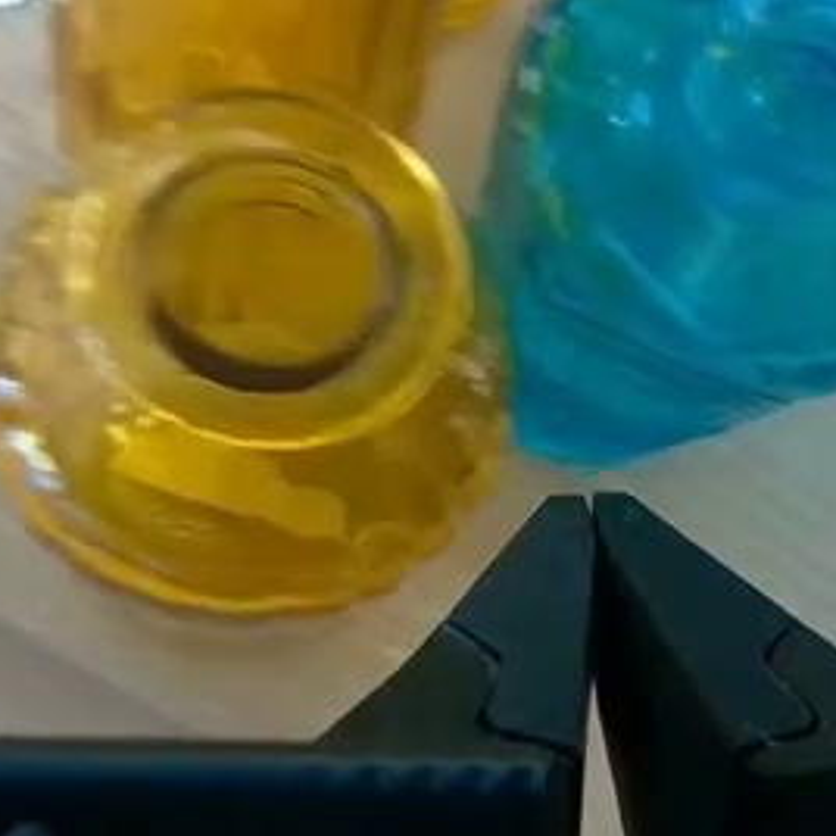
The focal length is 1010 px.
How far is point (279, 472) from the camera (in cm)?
9.3
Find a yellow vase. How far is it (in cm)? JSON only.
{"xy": [238, 363], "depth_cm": 9.3}
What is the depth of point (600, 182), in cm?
12.5
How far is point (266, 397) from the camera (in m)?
0.091
